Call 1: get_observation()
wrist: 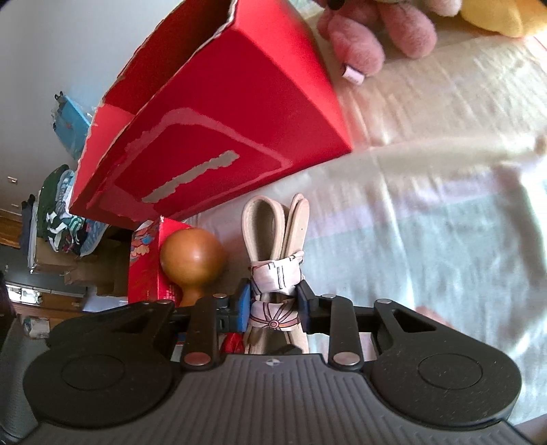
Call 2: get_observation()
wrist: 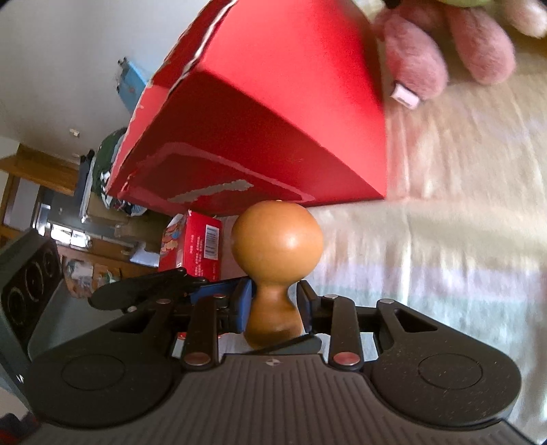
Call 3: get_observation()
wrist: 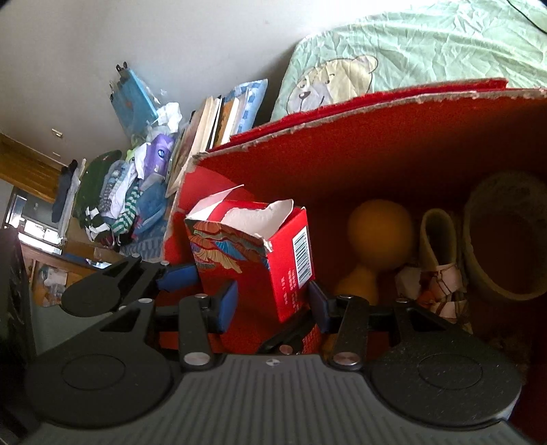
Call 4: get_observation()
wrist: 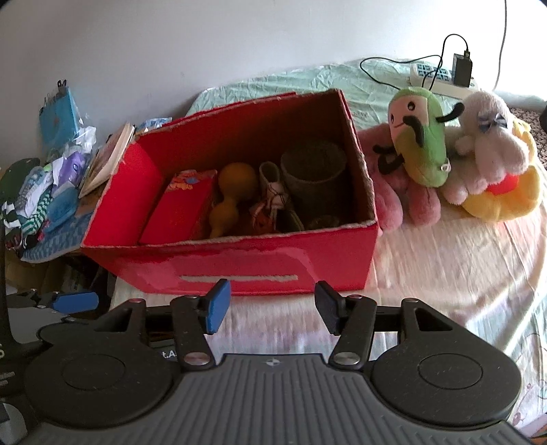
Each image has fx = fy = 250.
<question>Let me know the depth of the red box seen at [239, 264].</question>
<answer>21.1 centimeters</answer>
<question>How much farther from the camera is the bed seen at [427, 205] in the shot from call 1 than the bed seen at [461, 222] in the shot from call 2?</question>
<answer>3.4 centimeters</answer>
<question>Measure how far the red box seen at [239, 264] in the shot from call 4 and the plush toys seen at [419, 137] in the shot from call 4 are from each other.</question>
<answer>21.7 centimeters</answer>
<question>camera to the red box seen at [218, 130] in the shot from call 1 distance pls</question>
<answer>14.7 centimeters</answer>
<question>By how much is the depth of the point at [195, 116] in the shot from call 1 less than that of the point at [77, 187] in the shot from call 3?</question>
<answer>73.6 centimeters</answer>
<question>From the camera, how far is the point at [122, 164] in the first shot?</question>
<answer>16.3 centimeters</answer>
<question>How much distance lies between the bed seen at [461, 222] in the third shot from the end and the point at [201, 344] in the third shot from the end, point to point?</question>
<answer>13.2 centimeters</answer>
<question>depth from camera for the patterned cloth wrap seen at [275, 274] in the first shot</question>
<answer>12.2 centimeters</answer>
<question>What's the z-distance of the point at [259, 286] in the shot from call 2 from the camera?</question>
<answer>13.2 centimeters</answer>
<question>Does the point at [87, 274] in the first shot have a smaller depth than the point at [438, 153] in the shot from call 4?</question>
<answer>No</answer>
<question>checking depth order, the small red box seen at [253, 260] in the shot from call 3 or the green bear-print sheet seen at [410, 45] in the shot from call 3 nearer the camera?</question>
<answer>The small red box</answer>
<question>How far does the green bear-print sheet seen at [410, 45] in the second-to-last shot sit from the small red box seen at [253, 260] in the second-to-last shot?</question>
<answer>36.8 centimeters</answer>
